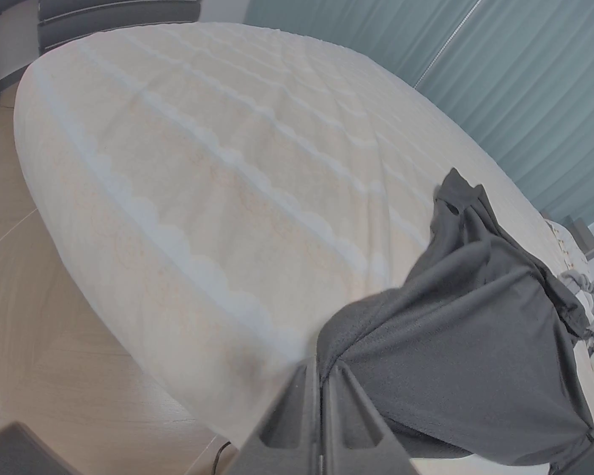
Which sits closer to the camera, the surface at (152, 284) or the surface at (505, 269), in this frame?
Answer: The surface at (152, 284)
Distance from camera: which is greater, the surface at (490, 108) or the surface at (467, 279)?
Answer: The surface at (490, 108)
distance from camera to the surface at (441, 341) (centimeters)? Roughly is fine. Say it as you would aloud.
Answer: Twelve centimetres
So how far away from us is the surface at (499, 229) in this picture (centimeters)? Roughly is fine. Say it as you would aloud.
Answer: Twenty-five centimetres
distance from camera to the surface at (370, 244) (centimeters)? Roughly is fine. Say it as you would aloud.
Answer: Sixteen centimetres
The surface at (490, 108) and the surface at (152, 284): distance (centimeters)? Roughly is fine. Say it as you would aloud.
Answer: One hundred seventy-nine centimetres
